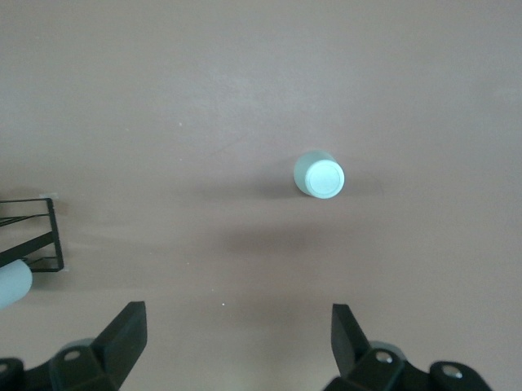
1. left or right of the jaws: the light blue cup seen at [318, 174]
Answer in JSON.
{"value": "right"}
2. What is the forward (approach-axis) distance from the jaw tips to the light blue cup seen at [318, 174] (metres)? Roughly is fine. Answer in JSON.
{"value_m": 0.29}
